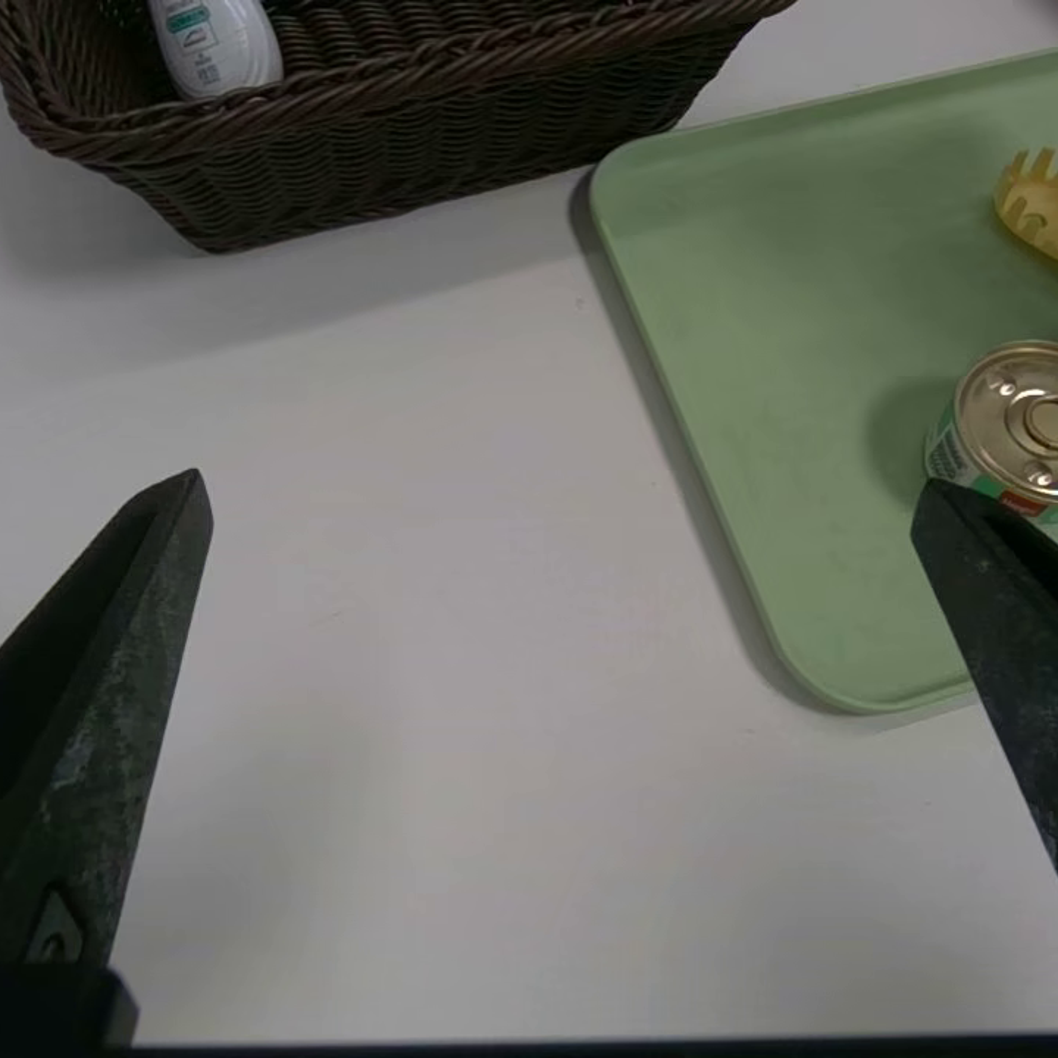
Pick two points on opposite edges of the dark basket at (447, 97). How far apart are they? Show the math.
Real size ≈ 26.1 cm
Edges: (19, 126), (667, 126)
Size in pixels = 667 - 19 = 648 px
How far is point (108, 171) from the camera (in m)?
0.336
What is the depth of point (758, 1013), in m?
0.285
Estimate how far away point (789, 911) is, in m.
0.297
